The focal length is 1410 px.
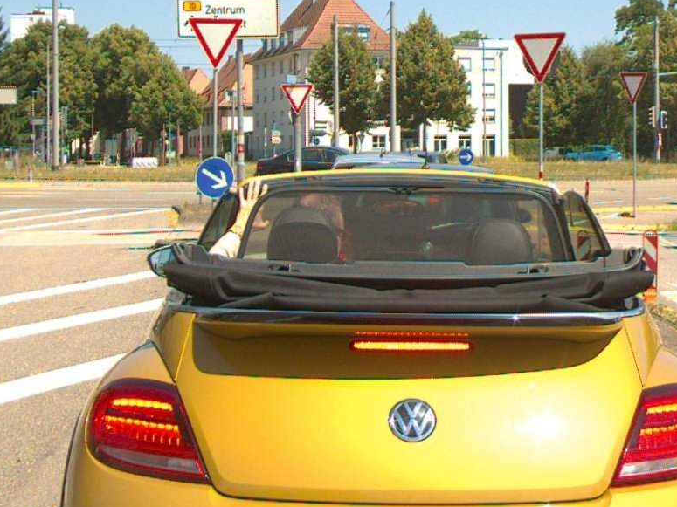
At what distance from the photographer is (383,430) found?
10.8 ft

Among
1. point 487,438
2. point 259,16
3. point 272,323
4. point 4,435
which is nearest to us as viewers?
point 487,438

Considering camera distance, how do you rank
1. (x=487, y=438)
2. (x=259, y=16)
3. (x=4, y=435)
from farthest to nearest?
(x=259, y=16) → (x=4, y=435) → (x=487, y=438)

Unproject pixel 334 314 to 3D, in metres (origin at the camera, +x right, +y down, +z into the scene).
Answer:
(-0.01, 0.14, 3.52)

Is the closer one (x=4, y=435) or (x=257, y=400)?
(x=257, y=400)

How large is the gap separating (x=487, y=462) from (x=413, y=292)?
601 mm

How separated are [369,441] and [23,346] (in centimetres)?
864

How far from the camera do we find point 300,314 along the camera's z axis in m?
3.67

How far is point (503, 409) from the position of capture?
335cm

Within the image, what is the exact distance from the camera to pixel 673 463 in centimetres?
348

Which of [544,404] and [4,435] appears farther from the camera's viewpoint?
[4,435]

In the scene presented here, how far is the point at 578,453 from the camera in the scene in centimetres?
324

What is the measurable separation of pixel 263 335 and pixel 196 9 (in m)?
22.3

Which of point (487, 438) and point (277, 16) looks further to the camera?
point (277, 16)

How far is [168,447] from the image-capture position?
348 centimetres

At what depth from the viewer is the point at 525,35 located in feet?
70.0

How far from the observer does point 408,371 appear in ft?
11.2

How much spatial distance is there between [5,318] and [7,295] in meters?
2.36

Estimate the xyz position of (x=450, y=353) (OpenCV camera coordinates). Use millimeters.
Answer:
(276, 234, 3480)

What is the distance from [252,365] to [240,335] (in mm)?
82

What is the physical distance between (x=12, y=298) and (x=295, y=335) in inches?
491

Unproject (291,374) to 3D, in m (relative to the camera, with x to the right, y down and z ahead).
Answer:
(-0.11, 0.28, 3.44)

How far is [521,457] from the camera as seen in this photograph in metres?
3.26
